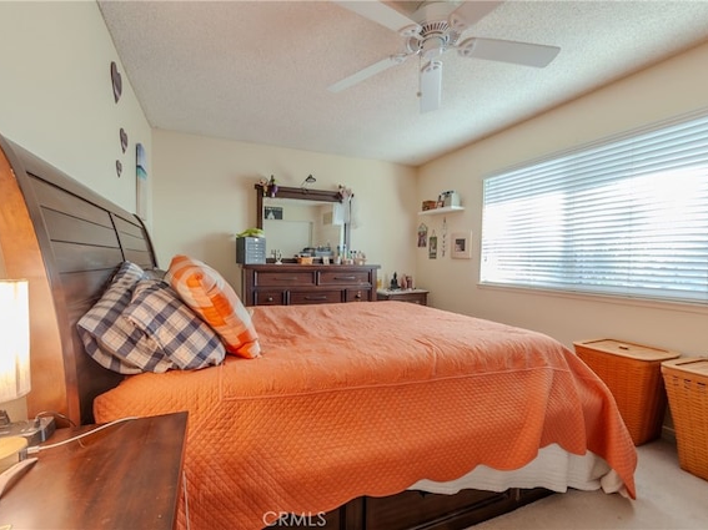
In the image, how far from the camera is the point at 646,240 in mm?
2381

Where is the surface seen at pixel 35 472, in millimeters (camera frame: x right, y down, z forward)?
(-627, 407, 598)

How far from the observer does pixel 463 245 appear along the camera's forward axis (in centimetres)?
390

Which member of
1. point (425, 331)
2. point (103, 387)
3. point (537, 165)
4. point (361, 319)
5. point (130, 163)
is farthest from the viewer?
point (537, 165)

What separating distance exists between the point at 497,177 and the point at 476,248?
0.79 metres

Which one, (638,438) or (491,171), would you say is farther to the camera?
(491,171)

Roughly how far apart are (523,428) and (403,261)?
10.9 feet

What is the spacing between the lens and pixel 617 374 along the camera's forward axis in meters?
2.20

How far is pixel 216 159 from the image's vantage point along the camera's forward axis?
3524mm

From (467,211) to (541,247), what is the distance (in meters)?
1.00

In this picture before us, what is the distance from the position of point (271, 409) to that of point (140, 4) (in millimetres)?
2163

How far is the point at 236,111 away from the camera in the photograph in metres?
2.89

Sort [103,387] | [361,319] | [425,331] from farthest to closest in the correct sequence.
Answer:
[361,319] → [425,331] → [103,387]

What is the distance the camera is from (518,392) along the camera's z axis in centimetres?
142

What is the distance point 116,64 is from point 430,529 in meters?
3.07

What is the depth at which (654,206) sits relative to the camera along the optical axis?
2339 millimetres

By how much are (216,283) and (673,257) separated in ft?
9.26

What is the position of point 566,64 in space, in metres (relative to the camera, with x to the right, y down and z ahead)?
(1.44, -1.38, 2.31)

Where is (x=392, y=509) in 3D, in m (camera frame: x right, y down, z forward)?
(0.14, 0.95, 1.26)

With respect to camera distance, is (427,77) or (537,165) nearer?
(427,77)

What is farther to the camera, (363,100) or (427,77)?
(363,100)

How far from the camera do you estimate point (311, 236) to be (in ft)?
13.3

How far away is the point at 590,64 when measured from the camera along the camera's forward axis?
2311 mm
